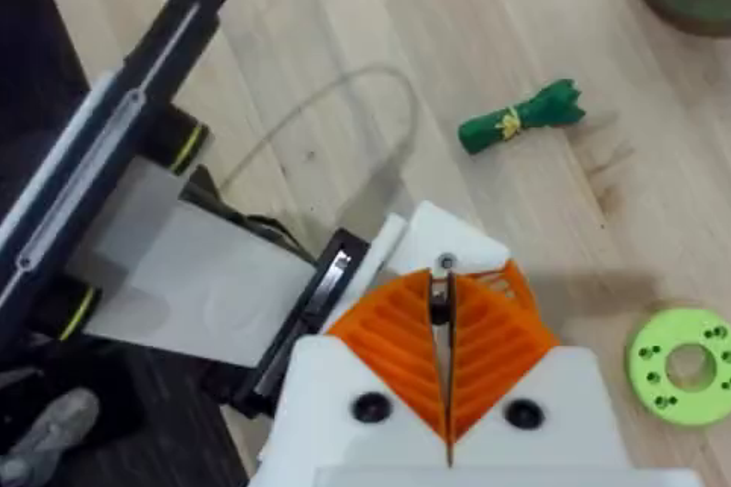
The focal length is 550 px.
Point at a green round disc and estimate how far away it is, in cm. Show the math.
Location: (696, 405)
Opposite edges: (650, 411), (728, 323)
Size in pixels = sqrt((728 - 650)^2 + (411 - 323)^2) = 118 px
Actual size ≈ 8.8 cm
Depth = focal length * actual size / size in pixels = 550 * 8.8 / 118 = 41.0 cm
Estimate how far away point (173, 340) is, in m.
0.216
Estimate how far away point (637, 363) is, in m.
0.420
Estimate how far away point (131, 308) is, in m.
0.197
